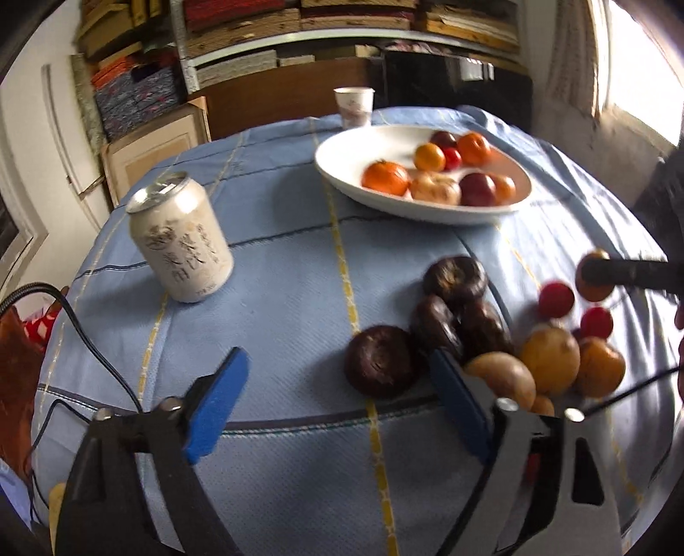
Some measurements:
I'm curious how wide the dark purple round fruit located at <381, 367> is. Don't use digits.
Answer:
Four centimetres
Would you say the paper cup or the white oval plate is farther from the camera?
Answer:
The paper cup
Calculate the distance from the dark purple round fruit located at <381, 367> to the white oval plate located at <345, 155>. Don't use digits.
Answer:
Twenty-seven centimetres
